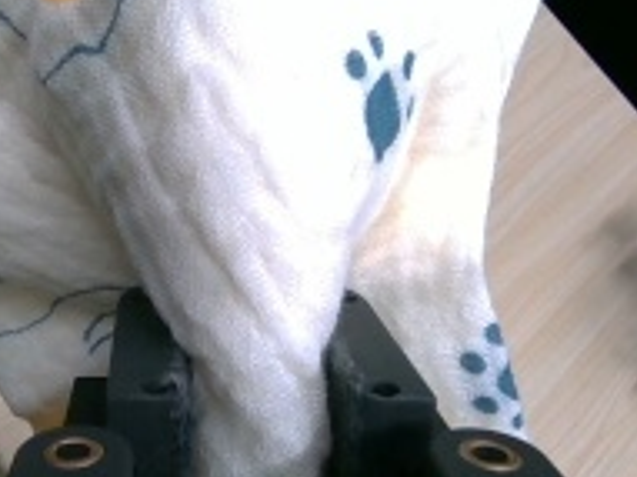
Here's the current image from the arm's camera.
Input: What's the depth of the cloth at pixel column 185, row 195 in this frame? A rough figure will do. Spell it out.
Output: Seventy-nine millimetres.
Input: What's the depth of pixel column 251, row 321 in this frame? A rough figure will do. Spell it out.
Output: Eighty-one millimetres.
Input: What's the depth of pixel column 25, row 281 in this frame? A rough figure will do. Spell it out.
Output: Ninety-eight millimetres.
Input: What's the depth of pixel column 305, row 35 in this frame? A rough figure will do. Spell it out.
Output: Eighty-two millimetres.
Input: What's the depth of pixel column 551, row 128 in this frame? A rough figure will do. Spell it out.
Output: Five hundred fifty-three millimetres.
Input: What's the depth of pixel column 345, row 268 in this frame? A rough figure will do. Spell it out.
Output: Eighty-nine millimetres.
